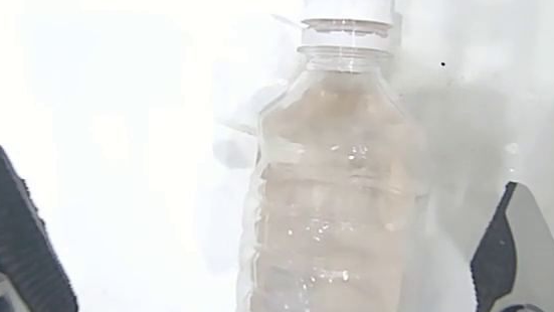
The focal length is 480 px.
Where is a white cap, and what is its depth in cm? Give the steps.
Pixel: (355, 2)
Opposite edges: (303, 0), (393, 5)
Size in the image = √((393 - 303)² + (5 - 0)²) = 90 px
Physical size ≈ 2.9 cm
Depth = focal length · physical size / size in the image = 480 · 2.9 / 90 = 15.5 cm
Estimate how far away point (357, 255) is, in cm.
15.3
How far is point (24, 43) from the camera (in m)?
0.21
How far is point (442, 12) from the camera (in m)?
0.18
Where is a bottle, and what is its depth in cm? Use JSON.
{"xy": [333, 208], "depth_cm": 15.3}
